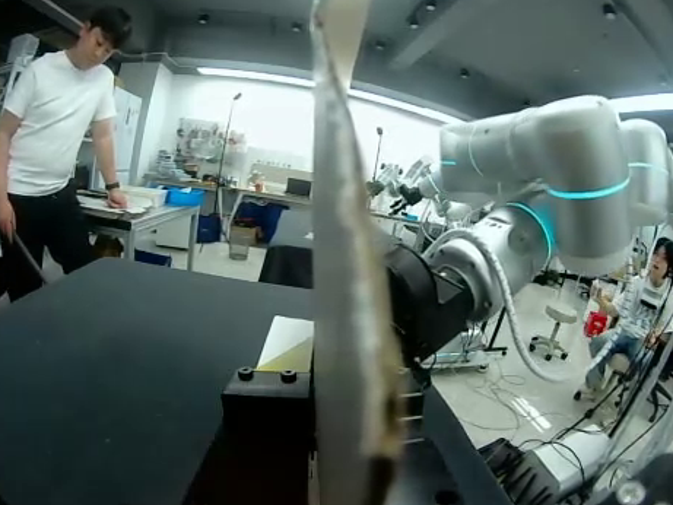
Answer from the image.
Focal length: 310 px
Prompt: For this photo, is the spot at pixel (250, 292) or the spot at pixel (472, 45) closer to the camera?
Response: The spot at pixel (250, 292).

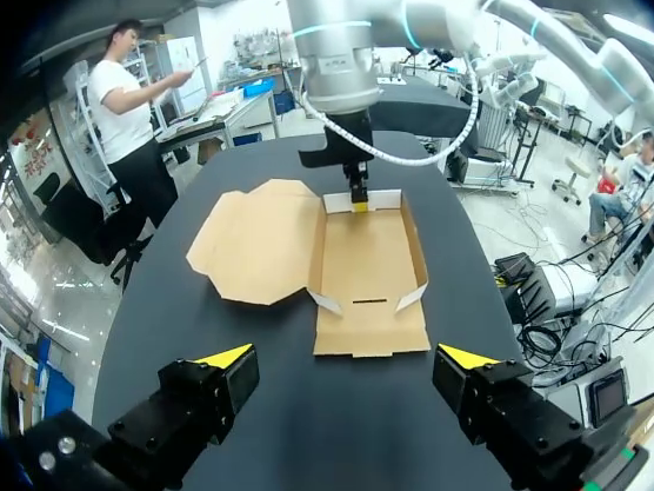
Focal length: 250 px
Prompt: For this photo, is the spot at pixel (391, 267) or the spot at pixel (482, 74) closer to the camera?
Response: The spot at pixel (391, 267).

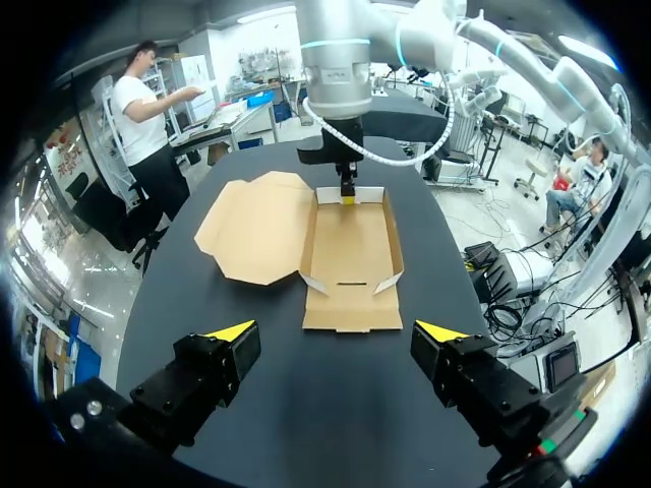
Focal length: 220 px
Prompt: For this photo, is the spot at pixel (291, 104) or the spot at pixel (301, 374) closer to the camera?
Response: The spot at pixel (301, 374).

